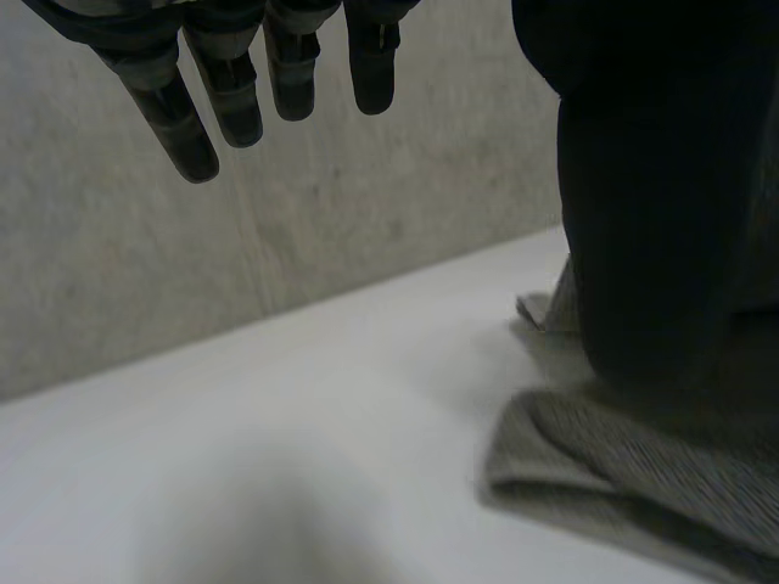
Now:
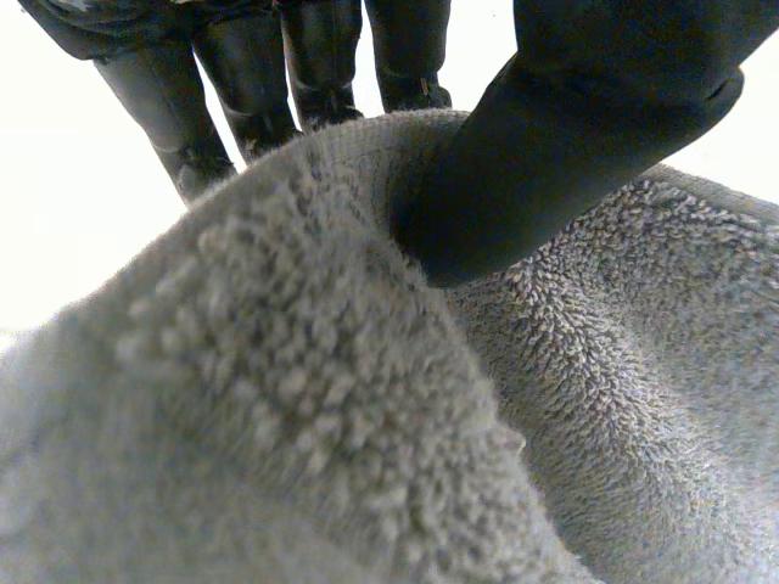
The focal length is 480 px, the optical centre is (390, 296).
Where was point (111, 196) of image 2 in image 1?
out of view
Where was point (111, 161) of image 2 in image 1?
out of view
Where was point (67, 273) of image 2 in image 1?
out of view
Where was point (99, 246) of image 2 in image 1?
out of view
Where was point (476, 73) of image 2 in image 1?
out of view
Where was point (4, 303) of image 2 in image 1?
out of view
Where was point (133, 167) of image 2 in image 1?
out of view
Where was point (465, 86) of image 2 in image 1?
out of view
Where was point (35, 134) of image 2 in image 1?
out of view
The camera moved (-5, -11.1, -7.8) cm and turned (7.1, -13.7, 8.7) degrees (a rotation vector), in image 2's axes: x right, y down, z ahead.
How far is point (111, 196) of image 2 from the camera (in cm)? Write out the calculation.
Same point in image 1: out of view, so can't triangulate
Depth ~ 61.2 cm
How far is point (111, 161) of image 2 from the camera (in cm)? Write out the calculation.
Same point in image 1: out of view, so can't triangulate
Depth ~ 61.3 cm
